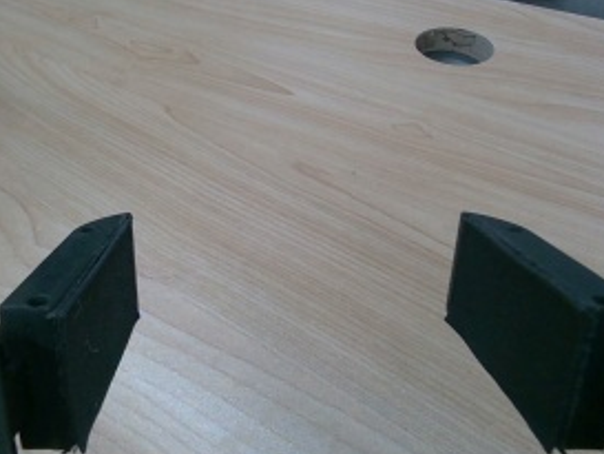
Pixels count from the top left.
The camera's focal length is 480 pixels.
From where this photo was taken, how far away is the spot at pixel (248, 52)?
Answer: It's about 314 mm away.
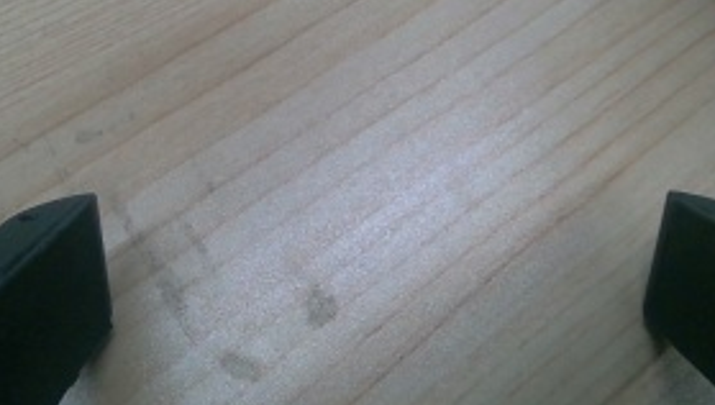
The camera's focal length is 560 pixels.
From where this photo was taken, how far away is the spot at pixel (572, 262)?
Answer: It's about 108 mm away.
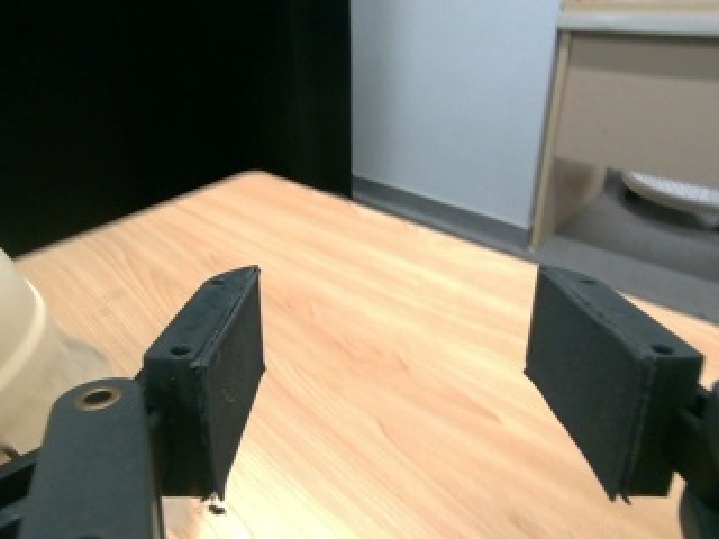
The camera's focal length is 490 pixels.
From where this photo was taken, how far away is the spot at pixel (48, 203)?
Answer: It's about 1136 mm away.
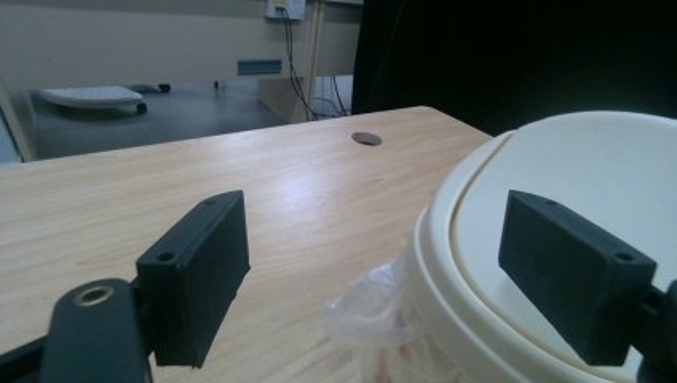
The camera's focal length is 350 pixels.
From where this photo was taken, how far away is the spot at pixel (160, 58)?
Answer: It's about 1297 mm away.
